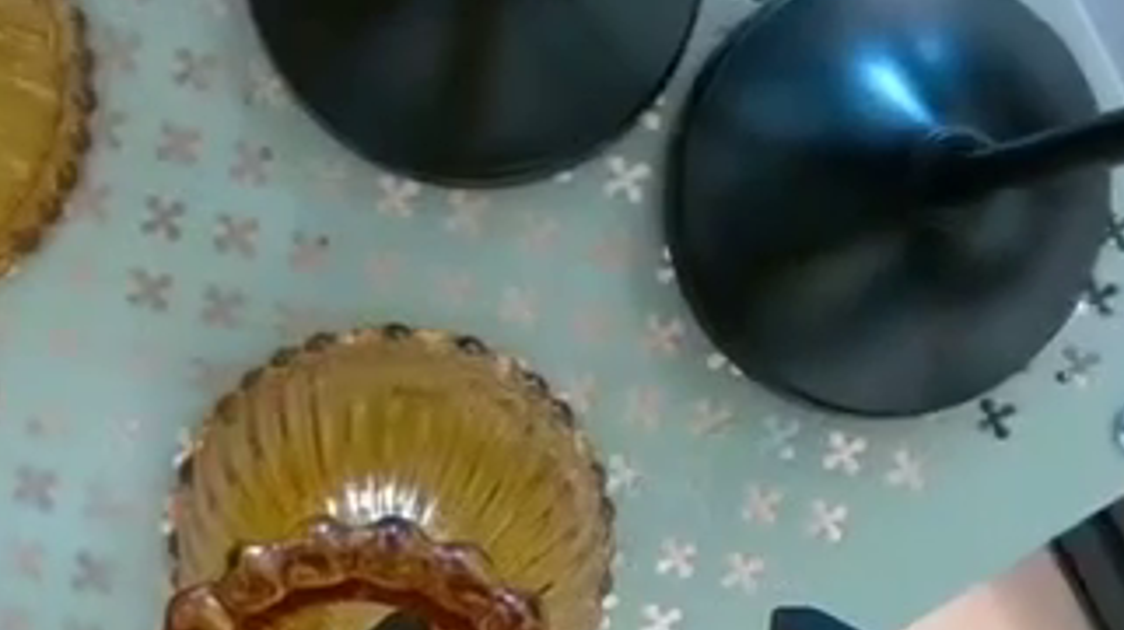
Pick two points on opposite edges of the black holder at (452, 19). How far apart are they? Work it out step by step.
Actual size: about 6.4 cm
Endpoints: (257, 19), (695, 19)
Apparent size = 695 - 257 = 438 px
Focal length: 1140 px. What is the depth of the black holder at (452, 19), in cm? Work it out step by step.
Depth = focal length * actual size / apparent size = 1140 * 6.4 / 438 = 16.7 cm
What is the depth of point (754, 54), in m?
0.166
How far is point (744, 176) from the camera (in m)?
0.165
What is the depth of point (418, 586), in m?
0.117
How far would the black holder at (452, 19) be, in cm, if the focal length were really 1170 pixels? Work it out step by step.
Depth = focal length * actual size / apparent size = 1170 * 6.4 / 438 = 17.1 cm
